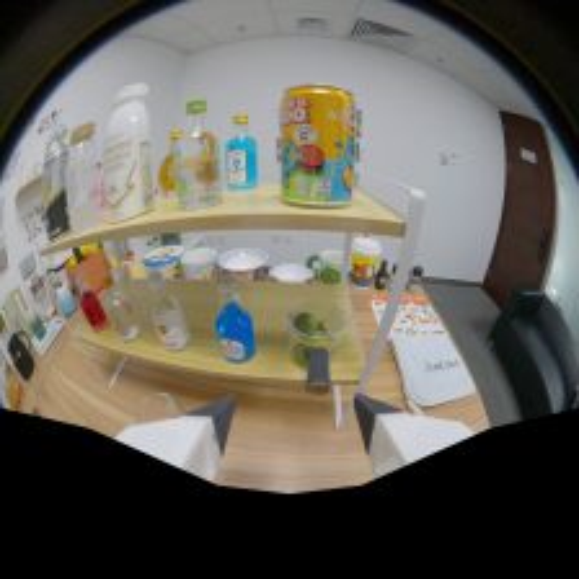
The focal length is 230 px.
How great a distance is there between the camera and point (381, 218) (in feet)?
0.45

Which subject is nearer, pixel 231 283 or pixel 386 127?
pixel 231 283

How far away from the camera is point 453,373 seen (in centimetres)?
36.5

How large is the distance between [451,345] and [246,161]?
1.861 feet

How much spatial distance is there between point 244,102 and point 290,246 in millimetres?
1454

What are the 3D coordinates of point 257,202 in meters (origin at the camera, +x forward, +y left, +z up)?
(0.169, 0.026, 0.070)

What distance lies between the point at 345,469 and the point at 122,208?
1.408 ft

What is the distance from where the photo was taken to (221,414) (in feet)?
0.34

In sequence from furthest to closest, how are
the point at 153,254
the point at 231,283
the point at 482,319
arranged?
the point at 482,319, the point at 153,254, the point at 231,283

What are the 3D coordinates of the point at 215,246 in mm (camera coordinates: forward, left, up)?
(2148, 738, 443)

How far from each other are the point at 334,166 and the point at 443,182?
2.25m

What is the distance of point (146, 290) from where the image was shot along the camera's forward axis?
14.64 inches

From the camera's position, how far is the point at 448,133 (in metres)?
1.28

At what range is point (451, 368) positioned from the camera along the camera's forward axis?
378mm

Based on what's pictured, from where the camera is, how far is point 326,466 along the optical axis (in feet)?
0.85

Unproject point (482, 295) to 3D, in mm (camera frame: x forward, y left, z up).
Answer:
(1992, -2351, -60)

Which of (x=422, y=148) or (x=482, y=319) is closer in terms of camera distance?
(x=422, y=148)

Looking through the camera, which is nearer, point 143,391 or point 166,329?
point 166,329

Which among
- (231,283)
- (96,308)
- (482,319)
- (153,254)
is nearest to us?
(231,283)

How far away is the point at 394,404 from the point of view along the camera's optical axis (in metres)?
0.35

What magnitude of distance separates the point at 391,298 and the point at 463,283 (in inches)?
111.97

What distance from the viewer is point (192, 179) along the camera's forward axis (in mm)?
144

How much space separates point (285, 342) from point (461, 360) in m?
0.44
